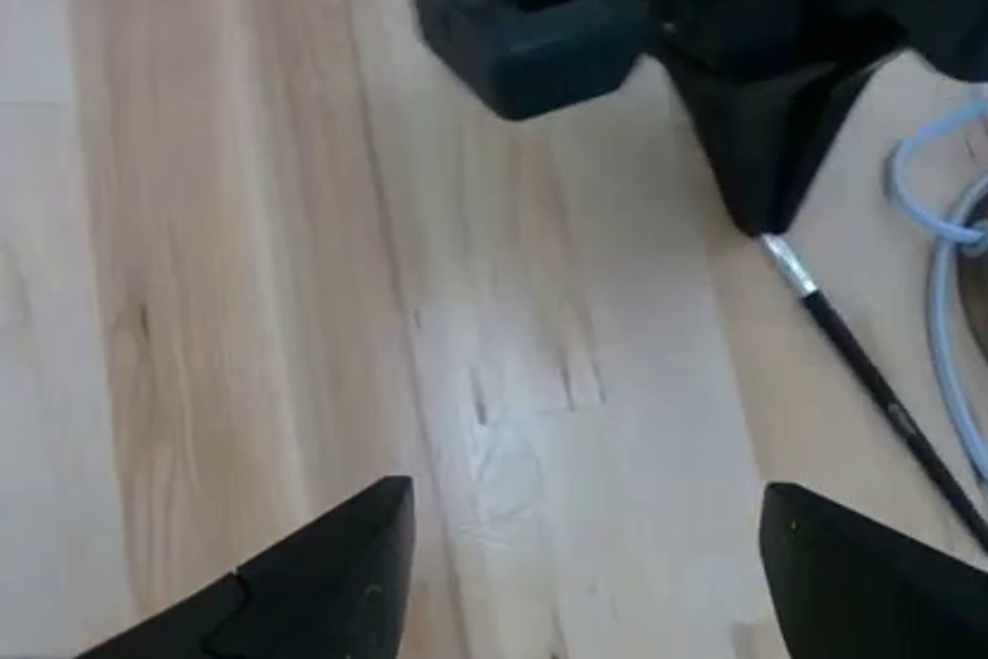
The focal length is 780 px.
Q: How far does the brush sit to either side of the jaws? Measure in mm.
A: right by 101
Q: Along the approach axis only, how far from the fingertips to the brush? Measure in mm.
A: 139
